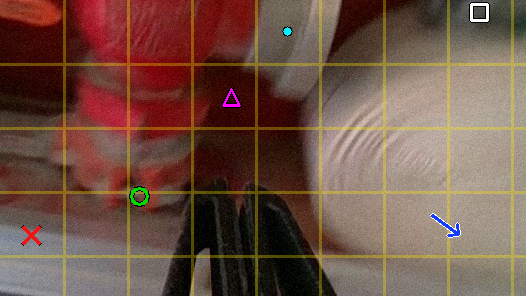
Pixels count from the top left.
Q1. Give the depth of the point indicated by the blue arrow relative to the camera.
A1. 0.474 m

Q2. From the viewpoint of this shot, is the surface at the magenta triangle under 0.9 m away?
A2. yes

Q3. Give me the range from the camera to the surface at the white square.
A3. 0.390 m

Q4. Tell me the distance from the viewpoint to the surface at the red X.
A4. 0.418 m

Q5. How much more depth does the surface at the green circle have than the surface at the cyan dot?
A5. 0.062 m

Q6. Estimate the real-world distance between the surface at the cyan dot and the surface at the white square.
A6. 0.113 m

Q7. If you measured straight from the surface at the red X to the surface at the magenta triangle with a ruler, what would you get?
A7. 0.215 m

